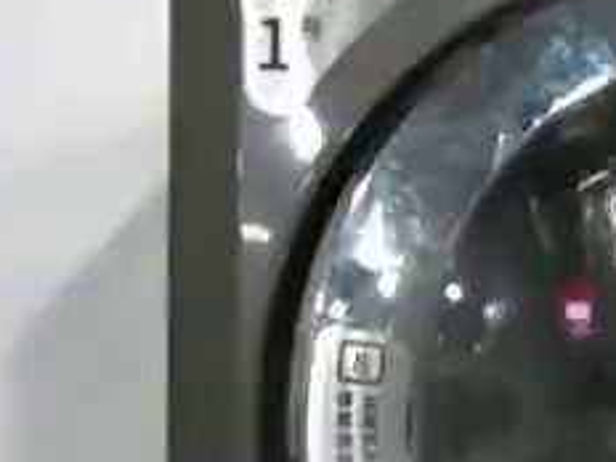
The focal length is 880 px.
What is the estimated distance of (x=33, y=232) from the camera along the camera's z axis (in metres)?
1.30

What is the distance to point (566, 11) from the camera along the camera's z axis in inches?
20.84

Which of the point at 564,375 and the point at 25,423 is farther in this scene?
the point at 25,423

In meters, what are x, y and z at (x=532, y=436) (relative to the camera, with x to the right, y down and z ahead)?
(0.144, 0.133, 0.548)

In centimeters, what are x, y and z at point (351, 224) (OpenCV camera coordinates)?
(2.7, -0.4, 50.9)

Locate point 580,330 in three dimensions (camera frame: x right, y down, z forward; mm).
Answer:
(179, 65, 556)

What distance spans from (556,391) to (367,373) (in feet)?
0.46

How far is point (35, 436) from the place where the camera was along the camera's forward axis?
1263 mm

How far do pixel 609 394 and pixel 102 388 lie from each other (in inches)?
34.38

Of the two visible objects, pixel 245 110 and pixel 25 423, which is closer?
pixel 245 110

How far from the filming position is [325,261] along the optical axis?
0.51 metres

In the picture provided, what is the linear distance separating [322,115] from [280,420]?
7.05 inches

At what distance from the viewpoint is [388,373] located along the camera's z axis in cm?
50.0

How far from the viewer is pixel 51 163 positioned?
4.328ft

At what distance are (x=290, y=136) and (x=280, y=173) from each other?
23 millimetres

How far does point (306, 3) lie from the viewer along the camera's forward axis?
0.55 metres

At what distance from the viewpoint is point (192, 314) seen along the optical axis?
53.6cm

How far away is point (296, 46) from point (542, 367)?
25.2cm

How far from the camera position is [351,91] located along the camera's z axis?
0.54 m

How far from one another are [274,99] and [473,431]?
237 mm
